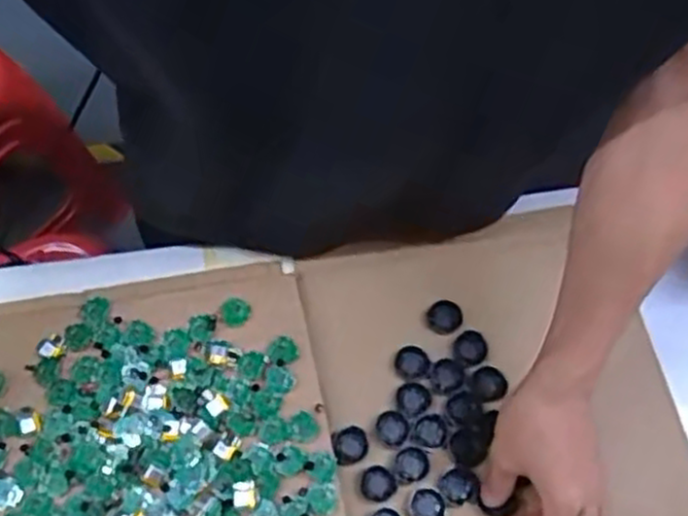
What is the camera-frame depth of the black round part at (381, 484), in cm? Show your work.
Edges: (359, 484), (397, 484)
Physical size parallel to the image plane ≈ 3.1 cm
Apparent size = 397 − 359 = 38 px
Focal length ≈ 750 px
Distance from the camera = focal length × physical size / apparent size = 750 × 3.1 / 38 = 61.2 cm
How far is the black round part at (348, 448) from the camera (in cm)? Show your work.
Edges: (350, 426), (350, 465)
Physical size parallel to the image plane ≈ 3.2 cm
Apparent size = 465 − 426 = 39 px
Distance from the camera = focal length × physical size / apparent size = 750 × 3.2 / 39 = 61.5 cm
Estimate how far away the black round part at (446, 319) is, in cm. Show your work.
Edges: (425, 317), (463, 317)
Physical size parallel to the image plane ≈ 3.4 cm
Apparent size = 463 − 425 = 38 px
Distance from the camera = focal length × physical size / apparent size = 750 × 3.4 / 38 = 67.1 cm
